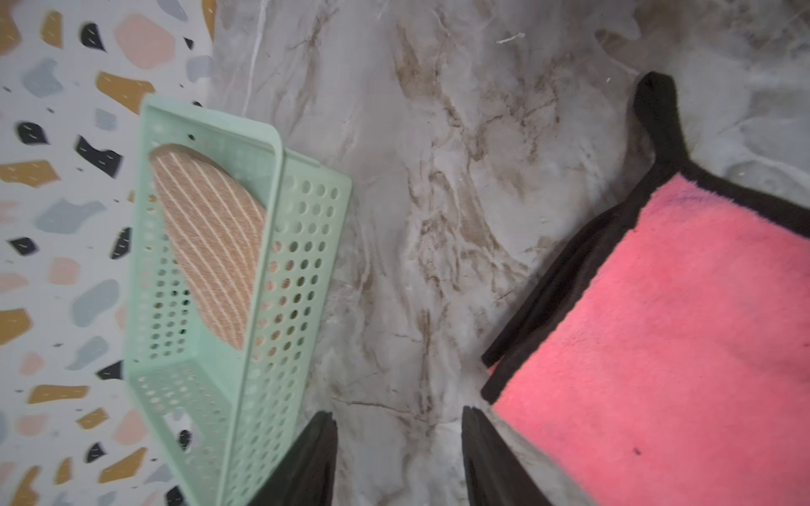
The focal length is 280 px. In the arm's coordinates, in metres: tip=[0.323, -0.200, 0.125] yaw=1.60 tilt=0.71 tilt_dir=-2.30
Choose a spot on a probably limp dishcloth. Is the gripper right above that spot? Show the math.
Probably limp dishcloth: pixel (679, 328)
Going straight down, the gripper lands at: (491, 336)
Error right in the image ≈ 0.093 m
Error up in the image ≈ 0.018 m
Image right, in the arm's axes = (cos(yaw), sin(yaw)) = (cos(1.60), sin(1.60)) = (-0.029, 1.000)
Image up, in the arm's axes = (-sin(yaw), cos(yaw)) = (-1.000, -0.029)
Move = error right × image right + error up × image up = 0.093 × (-0.029, 1.000) + 0.018 × (-1.000, -0.029) = (-0.021, 0.092) m
New position = tip + move = (0.323, -0.200) + (-0.021, 0.092) = (0.302, -0.108) m
Distance to move = √((-0.021)² + 0.092²) = 0.094 m
Lined up (within 0.02 m)? 0.094 ≥ 0.02, so no
